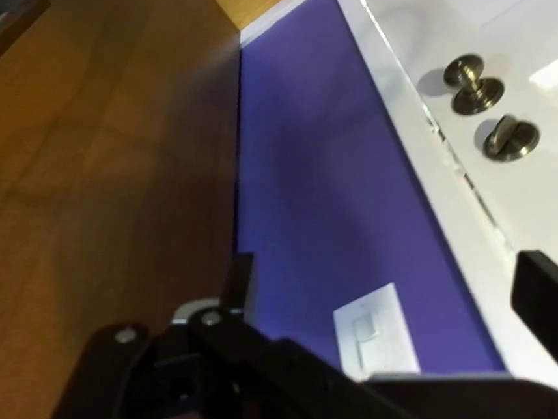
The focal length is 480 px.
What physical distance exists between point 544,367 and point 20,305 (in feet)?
1.39

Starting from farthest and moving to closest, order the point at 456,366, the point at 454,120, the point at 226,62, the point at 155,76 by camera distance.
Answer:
the point at 226,62
the point at 155,76
the point at 454,120
the point at 456,366

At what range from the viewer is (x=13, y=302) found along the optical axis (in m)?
0.39

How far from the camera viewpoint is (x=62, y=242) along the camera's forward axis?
0.47m

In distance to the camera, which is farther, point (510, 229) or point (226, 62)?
point (226, 62)

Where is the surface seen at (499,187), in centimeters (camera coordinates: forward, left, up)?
(53.8, -25.1, 2.4)

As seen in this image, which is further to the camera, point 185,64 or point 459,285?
point 185,64

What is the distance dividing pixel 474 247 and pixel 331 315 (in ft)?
0.58

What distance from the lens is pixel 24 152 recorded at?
0.48 metres

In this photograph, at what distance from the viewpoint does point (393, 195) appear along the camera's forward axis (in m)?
0.62

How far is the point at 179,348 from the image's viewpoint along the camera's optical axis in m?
0.11

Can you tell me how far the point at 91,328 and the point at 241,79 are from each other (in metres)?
0.96

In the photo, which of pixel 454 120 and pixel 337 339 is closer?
pixel 337 339

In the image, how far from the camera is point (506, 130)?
0.56 m

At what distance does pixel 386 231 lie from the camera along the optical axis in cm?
58.4

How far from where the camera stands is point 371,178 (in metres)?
0.67

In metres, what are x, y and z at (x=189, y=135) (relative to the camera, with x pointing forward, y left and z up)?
(0.827, 0.153, 0.126)

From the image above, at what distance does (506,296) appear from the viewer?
42.7 cm

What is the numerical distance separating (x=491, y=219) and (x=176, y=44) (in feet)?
2.40

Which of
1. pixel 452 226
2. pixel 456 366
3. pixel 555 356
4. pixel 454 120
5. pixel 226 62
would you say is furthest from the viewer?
pixel 226 62

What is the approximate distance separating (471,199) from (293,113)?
49.3 cm

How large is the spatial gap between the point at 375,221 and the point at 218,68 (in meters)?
0.69

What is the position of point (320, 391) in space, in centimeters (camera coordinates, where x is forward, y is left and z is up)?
(8.3, -0.7, -3.2)
